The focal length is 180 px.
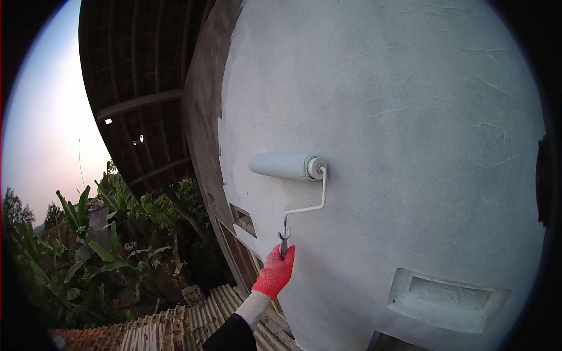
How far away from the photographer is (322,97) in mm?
276

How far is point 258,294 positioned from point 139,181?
3032 millimetres

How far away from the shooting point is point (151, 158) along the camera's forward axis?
2.171 metres

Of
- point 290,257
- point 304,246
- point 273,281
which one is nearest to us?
point 273,281

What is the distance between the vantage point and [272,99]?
1.292 ft

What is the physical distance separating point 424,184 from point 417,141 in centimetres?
5.7

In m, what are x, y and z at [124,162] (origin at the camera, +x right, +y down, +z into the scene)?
(-2.120, -0.256, 1.824)

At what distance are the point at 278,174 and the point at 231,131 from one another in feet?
1.204

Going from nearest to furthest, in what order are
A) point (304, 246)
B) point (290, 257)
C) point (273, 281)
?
point (273, 281) < point (290, 257) < point (304, 246)

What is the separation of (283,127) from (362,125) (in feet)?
0.648

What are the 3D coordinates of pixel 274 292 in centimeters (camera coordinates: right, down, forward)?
(-0.4, 25.0, 34.9)

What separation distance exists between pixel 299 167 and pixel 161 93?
2.018m

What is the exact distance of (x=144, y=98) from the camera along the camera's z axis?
146.3 centimetres

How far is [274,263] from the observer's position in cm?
38.6

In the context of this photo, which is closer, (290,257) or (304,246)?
(290,257)

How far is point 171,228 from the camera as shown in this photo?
155.70 inches

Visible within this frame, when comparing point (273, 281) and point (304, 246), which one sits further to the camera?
point (304, 246)

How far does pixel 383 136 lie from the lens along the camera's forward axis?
0.211 metres

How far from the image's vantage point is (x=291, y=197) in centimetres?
44.6

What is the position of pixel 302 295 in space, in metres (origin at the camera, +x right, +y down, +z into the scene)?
(0.101, 0.434, 0.578)

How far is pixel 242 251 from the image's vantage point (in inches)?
62.74

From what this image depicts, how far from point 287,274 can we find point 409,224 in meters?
0.288
